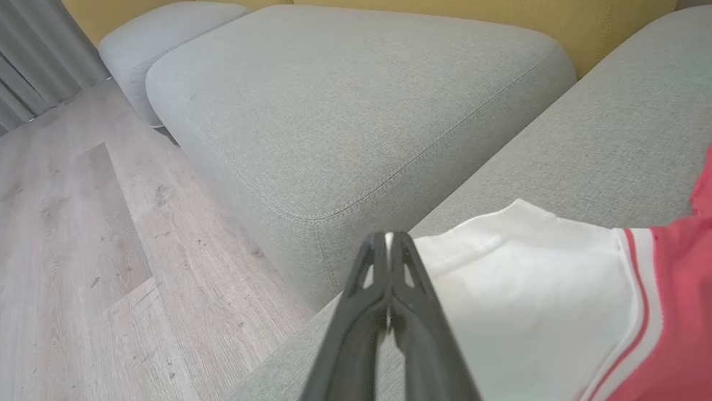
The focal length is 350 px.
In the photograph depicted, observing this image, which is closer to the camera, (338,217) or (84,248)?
(338,217)

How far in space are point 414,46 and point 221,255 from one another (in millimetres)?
678

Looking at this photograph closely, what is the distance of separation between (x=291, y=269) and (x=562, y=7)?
603 millimetres

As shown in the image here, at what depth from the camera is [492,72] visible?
49.9 cm

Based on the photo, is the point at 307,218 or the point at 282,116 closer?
the point at 307,218

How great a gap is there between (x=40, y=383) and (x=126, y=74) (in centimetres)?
100.4

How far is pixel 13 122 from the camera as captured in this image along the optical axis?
8.457 feet

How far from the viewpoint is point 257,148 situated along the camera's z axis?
0.53m

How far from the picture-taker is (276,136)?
1.737 feet

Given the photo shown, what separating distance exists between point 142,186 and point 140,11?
1.30 meters

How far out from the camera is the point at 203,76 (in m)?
0.83

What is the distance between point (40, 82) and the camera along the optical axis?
8.486 ft

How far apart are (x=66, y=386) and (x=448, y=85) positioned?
99.3 cm

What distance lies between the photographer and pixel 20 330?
96.5 centimetres

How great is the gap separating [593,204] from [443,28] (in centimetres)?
49.8

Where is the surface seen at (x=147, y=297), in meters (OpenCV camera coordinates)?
(-0.515, 0.241, 0.901)

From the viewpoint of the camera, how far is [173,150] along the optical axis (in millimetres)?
1473

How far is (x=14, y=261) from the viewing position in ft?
4.08

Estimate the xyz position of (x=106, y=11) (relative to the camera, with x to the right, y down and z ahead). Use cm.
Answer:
(-134.2, -102.1, 199.4)

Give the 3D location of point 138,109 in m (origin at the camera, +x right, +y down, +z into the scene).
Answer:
(-0.823, -0.344, 1.406)

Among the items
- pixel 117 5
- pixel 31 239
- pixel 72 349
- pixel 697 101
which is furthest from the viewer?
pixel 117 5

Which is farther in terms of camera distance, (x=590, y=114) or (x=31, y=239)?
(x=31, y=239)

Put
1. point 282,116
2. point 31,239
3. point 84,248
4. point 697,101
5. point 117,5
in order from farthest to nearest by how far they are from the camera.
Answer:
point 117,5, point 31,239, point 84,248, point 282,116, point 697,101
